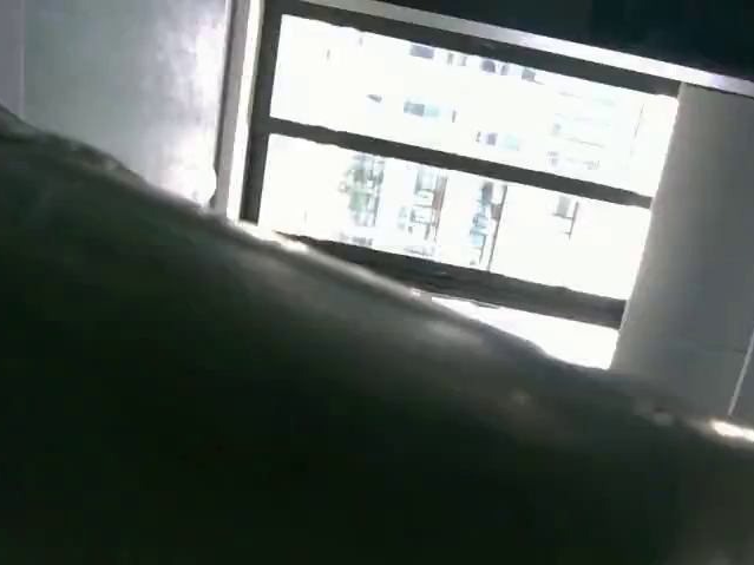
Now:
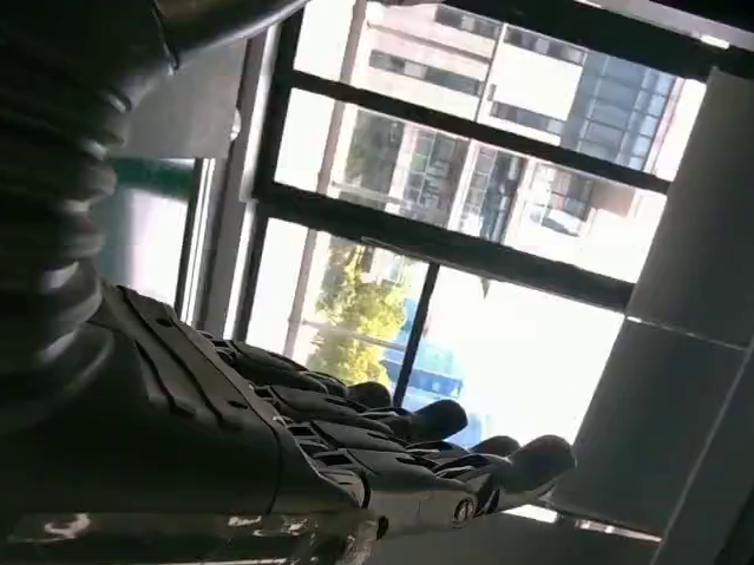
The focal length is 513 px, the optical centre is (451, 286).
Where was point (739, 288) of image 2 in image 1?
[730, 295]
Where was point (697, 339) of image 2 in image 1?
[695, 349]
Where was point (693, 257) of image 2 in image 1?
[682, 268]
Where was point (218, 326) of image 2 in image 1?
hidden
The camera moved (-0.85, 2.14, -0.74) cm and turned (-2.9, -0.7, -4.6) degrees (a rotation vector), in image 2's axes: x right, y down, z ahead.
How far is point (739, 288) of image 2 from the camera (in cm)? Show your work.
Match in image 1: (730, 295)
Lens distortion: small
With the camera's turn undone = (730, 295) rotated by (2.9, 0.7, 4.6) degrees = (737, 292)
Parallax in y = 292 − 288 = 4 px, too small to triangulate
Depth ≈ 276.8 cm
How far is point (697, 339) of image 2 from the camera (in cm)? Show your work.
Match in image 1: (695, 349)
Lens distortion: small
With the camera's turn undone = (695, 349) rotated by (2.9, 0.7, 4.6) degrees = (696, 343)
Parallax in y = 343 − 339 = 4 px, too small to triangulate
Depth ≈ 286.1 cm
